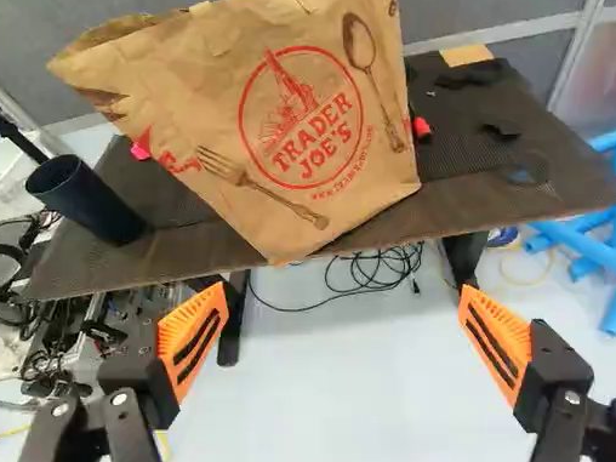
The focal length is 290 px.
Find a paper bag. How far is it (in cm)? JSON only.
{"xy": [263, 93], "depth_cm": 35.8}
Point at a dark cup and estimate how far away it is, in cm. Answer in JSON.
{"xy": [93, 197], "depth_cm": 47.8}
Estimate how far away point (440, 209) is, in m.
0.495
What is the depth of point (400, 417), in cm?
86.9
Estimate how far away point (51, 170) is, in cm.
47.6
